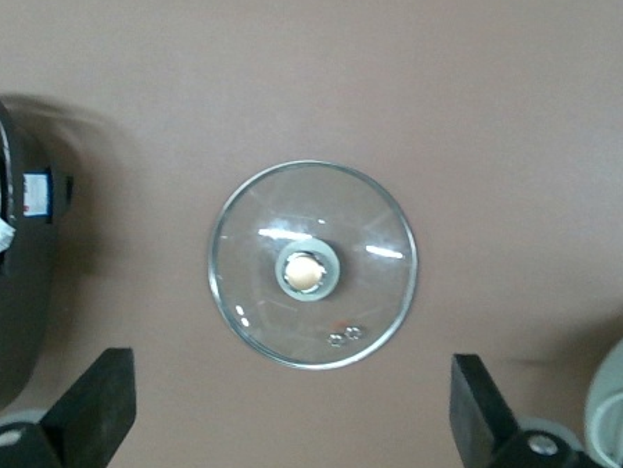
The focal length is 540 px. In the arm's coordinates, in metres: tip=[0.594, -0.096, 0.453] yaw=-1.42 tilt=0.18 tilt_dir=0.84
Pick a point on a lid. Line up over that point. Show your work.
Lid: pixel (312, 250)
Spot straight below the gripper: (366, 253)
Gap right in the image: about -0.058 m
Gap up in the image: about 0.006 m
Image right, in the arm's axes = (cos(yaw), sin(yaw)) = (cos(-1.42), sin(-1.42)) = (0.150, -0.989)
Image up, in the arm's axes = (-sin(yaw), cos(yaw)) = (0.989, 0.150)
Move = gap right * image right + gap up * image up = -0.058 * (0.150, -0.989) + 0.006 * (0.989, 0.150) = (-0.003, 0.058) m
Target = tip + move = (0.594, -0.096) + (-0.003, 0.058) = (0.591, -0.038) m
Length of the move = sqrt((-0.003)^2 + 0.058^2) = 0.058 m
Lined up to begin with (within 0.02 m)? 0.058 >= 0.02, so no
